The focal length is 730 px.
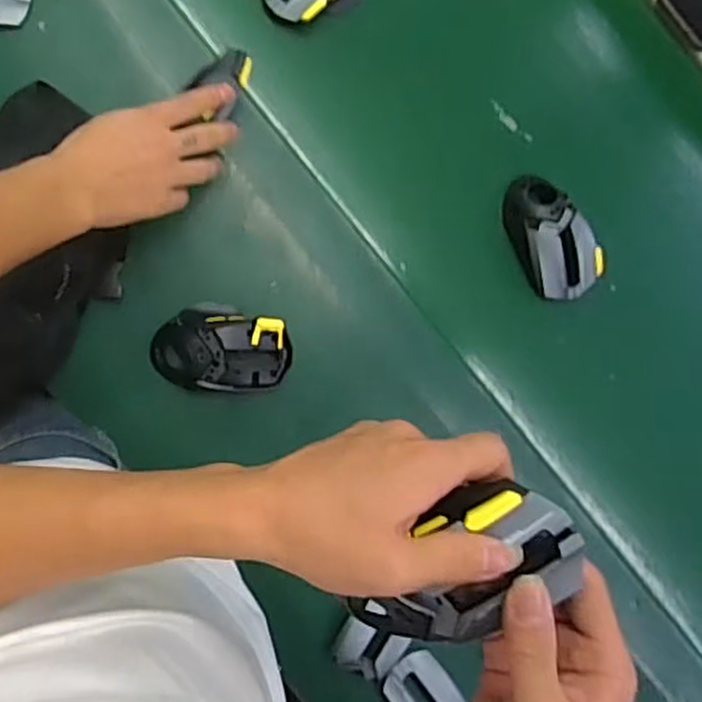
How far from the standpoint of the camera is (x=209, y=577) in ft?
1.668

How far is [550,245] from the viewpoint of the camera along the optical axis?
69.4cm

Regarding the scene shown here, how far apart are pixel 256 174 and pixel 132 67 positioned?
151 millimetres

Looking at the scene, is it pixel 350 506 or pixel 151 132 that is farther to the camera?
pixel 151 132

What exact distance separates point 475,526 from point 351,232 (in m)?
0.370

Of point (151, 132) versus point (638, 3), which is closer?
point (151, 132)

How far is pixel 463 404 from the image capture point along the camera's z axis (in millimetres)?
697

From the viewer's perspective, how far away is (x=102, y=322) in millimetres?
601

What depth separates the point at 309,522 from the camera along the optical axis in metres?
0.315

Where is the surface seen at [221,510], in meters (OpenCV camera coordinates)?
(-0.057, 0.068, 0.318)

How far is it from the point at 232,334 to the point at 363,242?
0.492 ft

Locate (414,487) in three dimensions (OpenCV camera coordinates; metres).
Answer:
(0.025, 0.058, 0.331)

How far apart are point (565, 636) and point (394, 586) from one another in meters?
0.112

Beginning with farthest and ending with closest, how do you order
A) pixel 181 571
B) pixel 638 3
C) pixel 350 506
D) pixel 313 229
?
pixel 638 3
pixel 313 229
pixel 181 571
pixel 350 506

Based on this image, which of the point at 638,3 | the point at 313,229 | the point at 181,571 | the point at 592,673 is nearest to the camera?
the point at 592,673

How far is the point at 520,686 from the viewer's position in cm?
34.4

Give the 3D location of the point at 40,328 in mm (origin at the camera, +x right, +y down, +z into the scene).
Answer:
(-243, -18, 540)

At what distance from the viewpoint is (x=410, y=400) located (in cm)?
68.7

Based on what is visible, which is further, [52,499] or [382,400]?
[382,400]

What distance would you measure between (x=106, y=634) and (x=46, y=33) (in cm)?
49.5

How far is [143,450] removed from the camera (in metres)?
0.610

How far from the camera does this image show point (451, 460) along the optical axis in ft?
1.128

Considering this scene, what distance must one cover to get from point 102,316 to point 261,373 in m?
0.145
